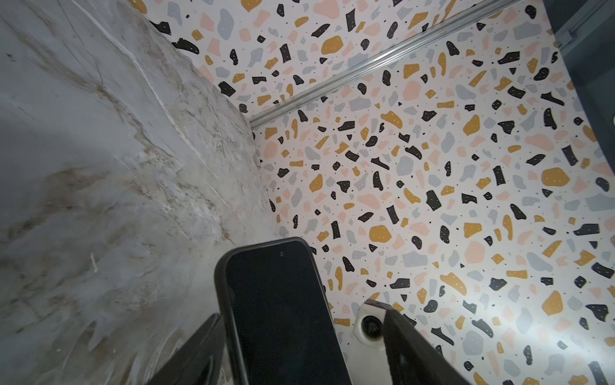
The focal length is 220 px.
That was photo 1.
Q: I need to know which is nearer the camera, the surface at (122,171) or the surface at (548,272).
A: the surface at (122,171)
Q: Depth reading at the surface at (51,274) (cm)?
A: 17.0 cm
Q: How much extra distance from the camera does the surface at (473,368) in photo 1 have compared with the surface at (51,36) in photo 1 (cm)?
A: 35.6 cm
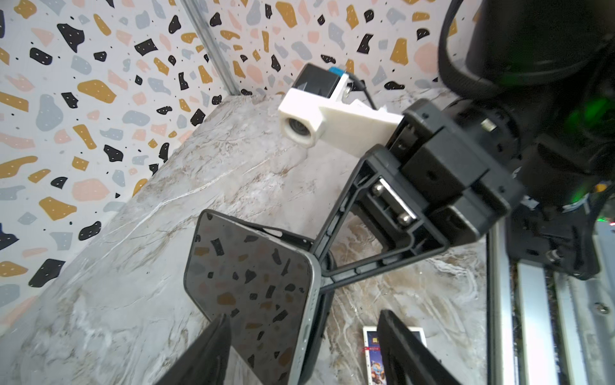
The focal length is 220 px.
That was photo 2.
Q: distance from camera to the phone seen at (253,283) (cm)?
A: 13.1 cm
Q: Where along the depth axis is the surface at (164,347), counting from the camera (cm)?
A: 29.9 cm
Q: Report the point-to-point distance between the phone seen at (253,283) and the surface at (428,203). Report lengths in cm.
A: 10.9 cm
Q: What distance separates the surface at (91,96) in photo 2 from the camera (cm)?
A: 47.0 cm
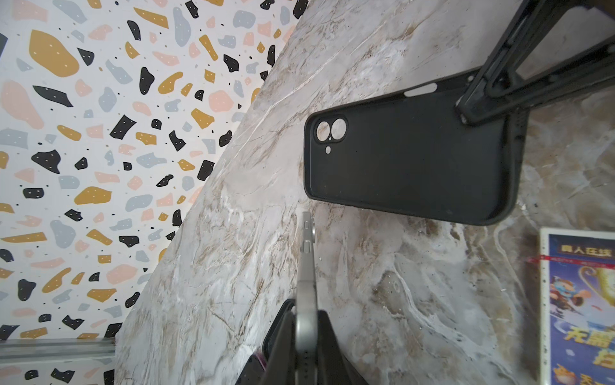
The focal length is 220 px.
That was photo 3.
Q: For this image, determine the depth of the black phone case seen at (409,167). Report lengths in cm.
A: 14.3 cm
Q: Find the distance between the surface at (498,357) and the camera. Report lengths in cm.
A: 14.5 cm
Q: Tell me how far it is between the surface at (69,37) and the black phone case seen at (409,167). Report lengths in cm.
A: 61.4 cm
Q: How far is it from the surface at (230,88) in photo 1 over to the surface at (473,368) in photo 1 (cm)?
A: 99.7 cm
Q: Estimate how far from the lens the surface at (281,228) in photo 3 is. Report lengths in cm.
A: 32.9 cm
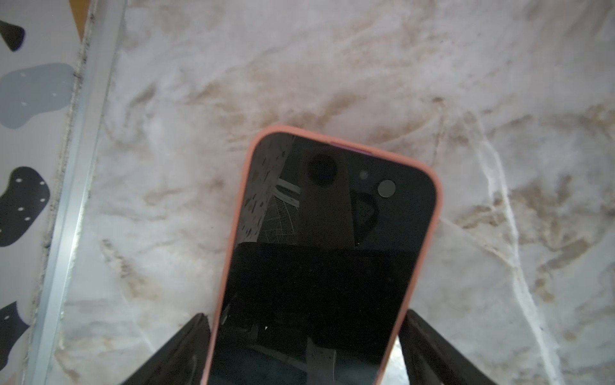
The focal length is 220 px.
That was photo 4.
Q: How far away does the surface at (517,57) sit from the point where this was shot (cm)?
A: 8.0 cm
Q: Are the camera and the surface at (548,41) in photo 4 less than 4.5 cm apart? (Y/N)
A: N
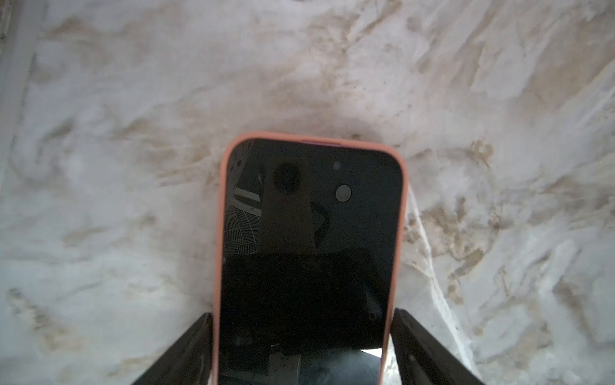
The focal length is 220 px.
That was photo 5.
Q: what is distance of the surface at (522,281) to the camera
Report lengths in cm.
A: 10.9 cm
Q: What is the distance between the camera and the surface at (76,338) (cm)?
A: 9.2 cm
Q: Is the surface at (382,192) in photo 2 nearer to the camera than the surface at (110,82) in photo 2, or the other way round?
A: the surface at (382,192) in photo 2
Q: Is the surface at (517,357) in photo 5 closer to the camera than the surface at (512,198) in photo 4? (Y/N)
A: N
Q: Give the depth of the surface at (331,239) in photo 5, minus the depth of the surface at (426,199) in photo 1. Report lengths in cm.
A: -57.8 cm
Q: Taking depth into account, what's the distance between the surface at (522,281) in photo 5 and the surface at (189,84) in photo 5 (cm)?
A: 17.8 cm
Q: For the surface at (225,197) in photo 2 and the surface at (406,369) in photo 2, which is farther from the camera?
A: the surface at (225,197) in photo 2
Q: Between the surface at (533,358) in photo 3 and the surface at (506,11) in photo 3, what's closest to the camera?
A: the surface at (533,358) in photo 3
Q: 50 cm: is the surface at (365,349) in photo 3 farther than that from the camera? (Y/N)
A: N
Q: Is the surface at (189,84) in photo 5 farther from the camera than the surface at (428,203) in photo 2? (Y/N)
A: N
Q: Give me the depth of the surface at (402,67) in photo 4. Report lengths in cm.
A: 8.3 cm
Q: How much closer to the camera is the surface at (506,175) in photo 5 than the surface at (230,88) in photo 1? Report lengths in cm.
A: 53.0 cm
